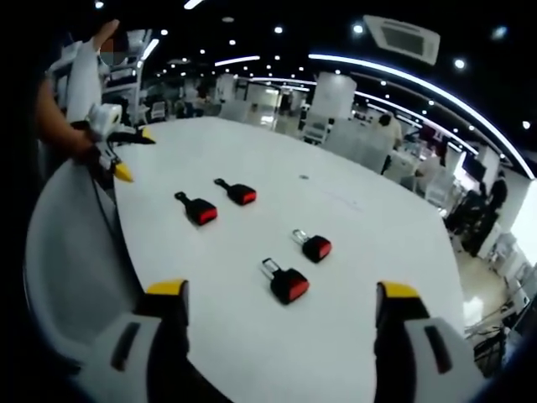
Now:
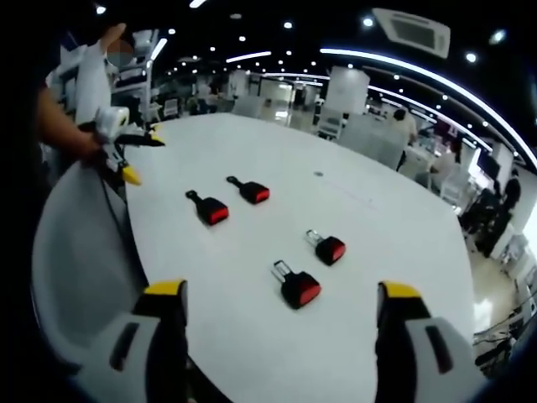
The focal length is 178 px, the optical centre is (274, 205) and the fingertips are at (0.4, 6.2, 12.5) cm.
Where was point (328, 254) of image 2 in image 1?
[314, 252]
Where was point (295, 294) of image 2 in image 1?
[285, 290]
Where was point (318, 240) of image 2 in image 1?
[305, 239]
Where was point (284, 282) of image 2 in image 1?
[273, 279]
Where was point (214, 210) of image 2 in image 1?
[203, 210]
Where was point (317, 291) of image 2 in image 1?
[305, 287]
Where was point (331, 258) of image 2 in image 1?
[317, 255]
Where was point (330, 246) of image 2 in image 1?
[316, 244]
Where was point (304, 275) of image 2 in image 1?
[293, 272]
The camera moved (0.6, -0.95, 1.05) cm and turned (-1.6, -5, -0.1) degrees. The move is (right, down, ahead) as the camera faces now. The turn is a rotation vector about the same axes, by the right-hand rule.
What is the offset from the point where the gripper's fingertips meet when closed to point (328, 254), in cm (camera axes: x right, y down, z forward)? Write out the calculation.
Same point in image 1: (314, 252)
Lens distortion: small
Corrected for the turn = (314, 252) rotated by (1.6, 5, 0.1) degrees = (330, 248)
Parallax in y = 248 - 254 = -6 px, too small to triangulate
Depth by eye ≈ 29.9 cm
Right of the camera ≈ 9.7 cm
Down from the camera ≈ 8.8 cm
From the fingertips = (right, down, depth) - fingertips = (9.7, 8.8, 29.9) - (0.4, 6.2, 12.5) = (9.3, 2.6, 17.4) cm
Is that point where the fingertips would close? no
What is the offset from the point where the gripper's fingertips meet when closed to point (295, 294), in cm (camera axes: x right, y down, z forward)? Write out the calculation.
Same point in image 1: (285, 290)
Lens distortion: small
Corrected for the turn = (285, 290) rotated by (1.6, 5, 0.1) degrees = (300, 285)
Parallax in y = 285 - 294 = -9 px, too small to triangulate
Depth by eye ≈ 22.9 cm
Right of the camera ≈ 3.0 cm
Down from the camera ≈ 12.6 cm
From the fingertips = (right, down, depth) - fingertips = (3.0, 12.6, 22.9) - (0.4, 6.2, 12.5) = (2.6, 6.4, 10.4) cm
Is that point where the fingertips would close? no
